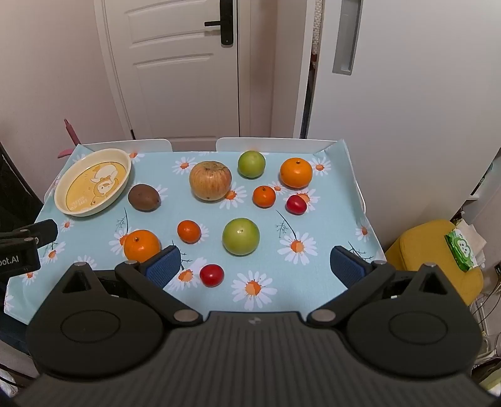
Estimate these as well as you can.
Operator: If this image were displayed mirrored, would the part of the cream bowl at column 100, row 181 show up on the left or right half?
Robot: right
Operator: An arrow in the image starts at the large apple at column 240, row 234 and ends at the yellow stool at column 423, row 243. Ignoring vertical movement, which way does it point, right or left?
Robot: right
Operator: If a reach ended at the large apple at column 240, row 234 instead of the yellow stool at column 423, row 243, which way must the arm go to fix it, right or left?
Robot: right
